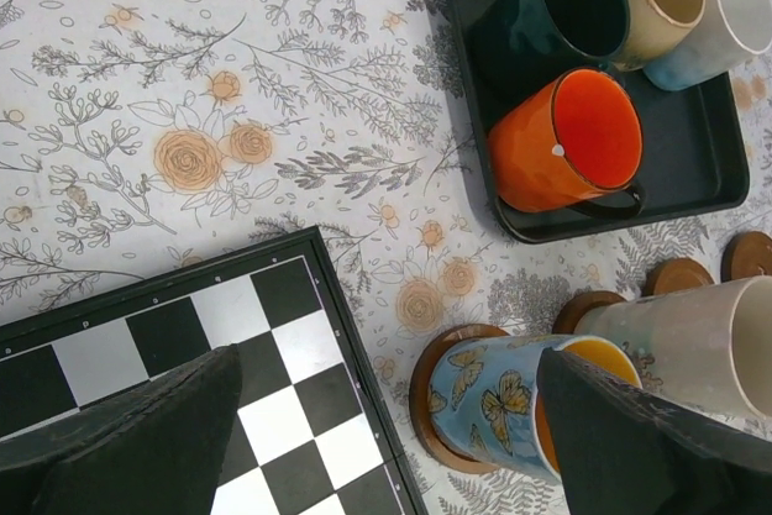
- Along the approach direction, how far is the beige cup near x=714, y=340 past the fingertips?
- 4.1 inches
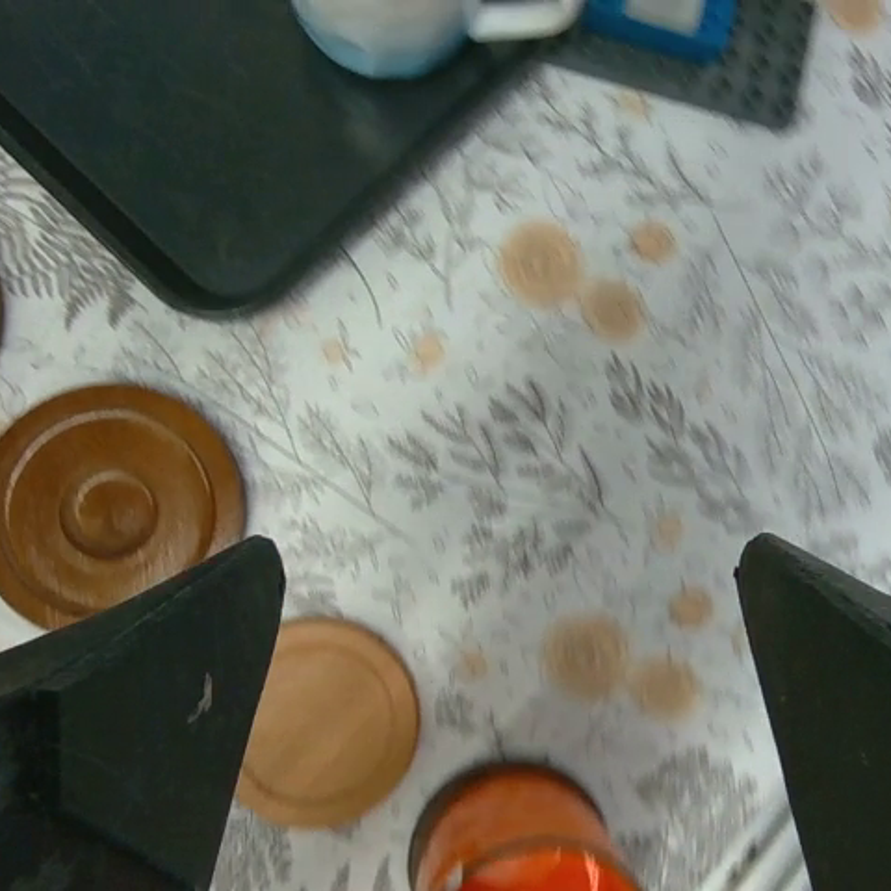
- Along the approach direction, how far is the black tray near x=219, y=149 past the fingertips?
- 10.0 inches
